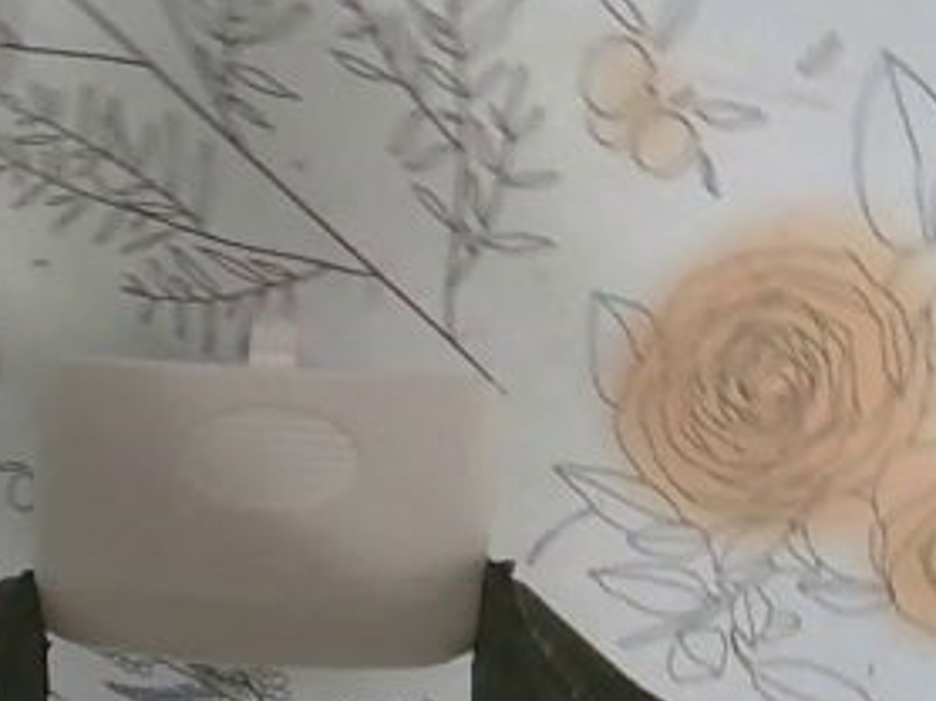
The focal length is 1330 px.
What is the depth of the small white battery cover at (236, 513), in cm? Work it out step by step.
Actual size ≈ 5.1 cm
Opposite edges: (35, 507), (489, 521)
Size in the image = sqrt((489 - 35)^2 + (521 - 507)^2) = 454 px
Depth = focal length * actual size / size in the image = 1330 * 5.1 / 454 = 14.9 cm
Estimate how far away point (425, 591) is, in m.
0.149
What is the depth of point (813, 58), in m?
0.165
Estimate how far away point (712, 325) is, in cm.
17.7
